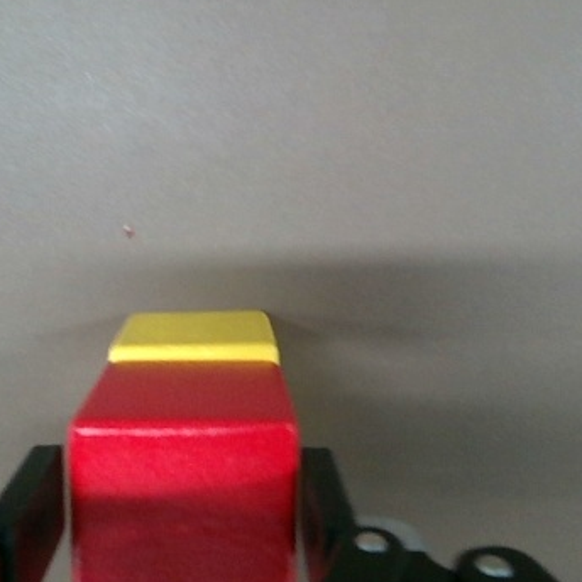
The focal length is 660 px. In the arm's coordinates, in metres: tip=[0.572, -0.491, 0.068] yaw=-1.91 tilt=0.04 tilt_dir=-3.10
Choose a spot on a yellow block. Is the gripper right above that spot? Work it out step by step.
Yellow block: at (237, 334)
Going straight down, the gripper lands at: (180, 480)
Gap right in the picture ≈ 0.016 m
Gap up in the picture ≈ 0.026 m
Picture right, in the arm's axes = (cos(yaw), sin(yaw)) = (cos(-1.91), sin(-1.91)) = (-0.333, -0.943)
Picture up, in the arm's axes = (-sin(yaw), cos(yaw)) = (0.943, -0.333)
Move = gap right × picture right + gap up × picture up = 0.016 × (-0.333, -0.943) + 0.026 × (0.943, -0.333) = (0.019, -0.024) m
Target = tip + move = (0.572, -0.491) + (0.019, -0.024) = (0.591, -0.515) m
Length of the move = √(0.019² + (-0.024)²) = 0.031 m
Lined up (within 0.02 m)? 0.031 ≥ 0.02, so no
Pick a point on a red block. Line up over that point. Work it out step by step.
Red block: at (185, 449)
Going straight down, the gripper lands at: (180, 480)
Gap right in the picture ≈ 0.003 m
Gap up in the picture ≈ 0.019 m
Picture right, in the arm's axes = (cos(yaw), sin(yaw)) = (cos(-1.91), sin(-1.91)) = (-0.333, -0.943)
Picture up, in the arm's axes = (-sin(yaw), cos(yaw)) = (0.943, -0.333)
Move = gap right × picture right + gap up × picture up = 0.003 × (-0.333, -0.943) + 0.019 × (0.943, -0.333) = (0.017, -0.009) m
Target = tip + move = (0.572, -0.491) + (0.017, -0.009) = (0.589, -0.500) m
Length of the move = √(0.017² + (-0.009)²) = 0.019 m
Lined up before the move (within 0.02 m)? 0.019 < 0.02, so yes
